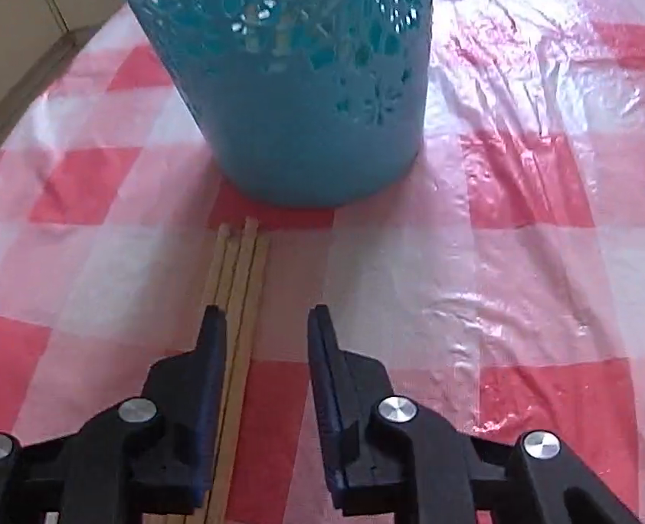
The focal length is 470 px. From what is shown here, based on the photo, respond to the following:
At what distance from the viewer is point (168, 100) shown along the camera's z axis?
259mm

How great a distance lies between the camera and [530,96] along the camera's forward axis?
21.5 cm

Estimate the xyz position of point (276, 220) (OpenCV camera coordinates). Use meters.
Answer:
(-0.019, -0.017, 0.195)

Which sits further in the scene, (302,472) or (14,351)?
(14,351)

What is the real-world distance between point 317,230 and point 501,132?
99 mm

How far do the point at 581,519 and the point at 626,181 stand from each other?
0.166m

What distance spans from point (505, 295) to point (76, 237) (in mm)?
189

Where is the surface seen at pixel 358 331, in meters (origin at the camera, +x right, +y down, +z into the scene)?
(0.012, 0.024, 0.161)

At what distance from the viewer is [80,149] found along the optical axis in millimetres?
243

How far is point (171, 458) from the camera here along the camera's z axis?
74 mm

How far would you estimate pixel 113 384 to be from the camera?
159mm

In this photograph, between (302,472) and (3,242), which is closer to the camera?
(302,472)

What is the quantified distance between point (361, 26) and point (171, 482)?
0.128m

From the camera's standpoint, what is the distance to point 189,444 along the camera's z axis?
0.077 metres

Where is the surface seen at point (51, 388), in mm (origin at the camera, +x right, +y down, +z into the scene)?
(-104, 53, 159)

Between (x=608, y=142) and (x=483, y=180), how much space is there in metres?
0.072

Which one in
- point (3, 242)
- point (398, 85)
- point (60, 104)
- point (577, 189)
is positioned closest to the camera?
point (398, 85)

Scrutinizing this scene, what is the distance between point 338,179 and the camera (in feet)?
0.595

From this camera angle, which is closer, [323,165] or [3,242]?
[323,165]

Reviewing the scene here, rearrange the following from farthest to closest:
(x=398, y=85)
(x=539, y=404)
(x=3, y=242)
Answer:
1. (x=3, y=242)
2. (x=398, y=85)
3. (x=539, y=404)

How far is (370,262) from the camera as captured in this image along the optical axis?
0.176 metres

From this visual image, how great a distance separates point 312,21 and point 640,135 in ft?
0.578

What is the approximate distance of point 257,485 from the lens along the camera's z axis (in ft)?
0.439
